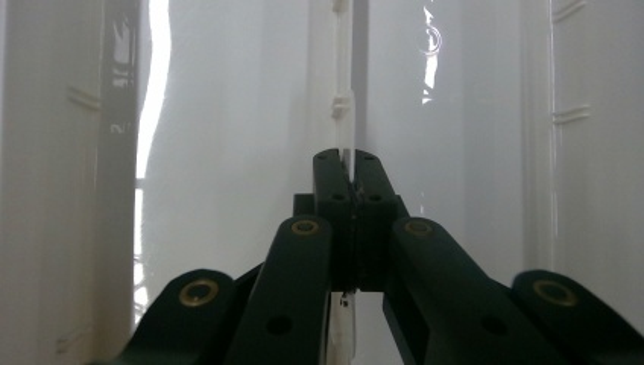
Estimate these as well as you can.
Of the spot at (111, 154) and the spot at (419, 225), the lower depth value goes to the spot at (419, 225).
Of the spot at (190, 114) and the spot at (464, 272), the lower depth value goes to the spot at (464, 272).
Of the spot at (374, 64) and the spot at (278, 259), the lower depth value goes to the spot at (278, 259).
